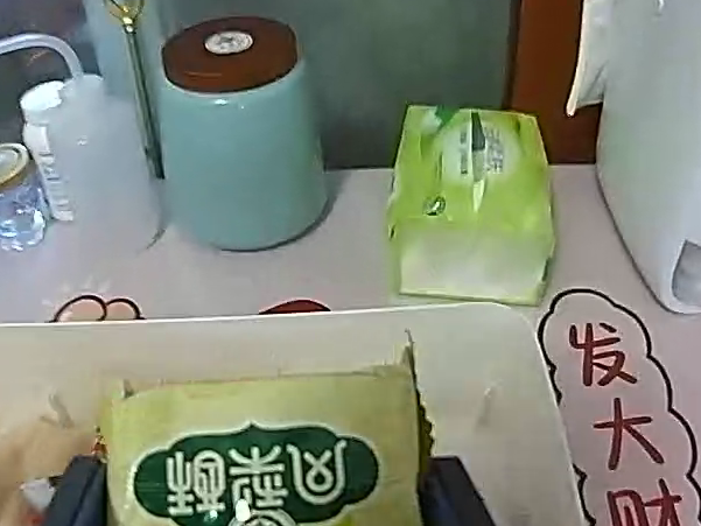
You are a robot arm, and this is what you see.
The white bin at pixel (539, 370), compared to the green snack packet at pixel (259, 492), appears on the right side in the image.
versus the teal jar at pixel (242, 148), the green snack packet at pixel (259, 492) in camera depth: closer
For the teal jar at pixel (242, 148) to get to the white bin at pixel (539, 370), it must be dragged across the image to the right.
